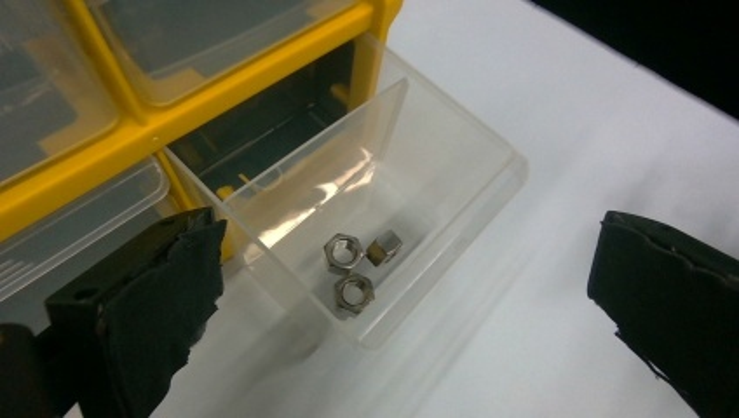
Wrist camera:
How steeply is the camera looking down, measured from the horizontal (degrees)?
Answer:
60
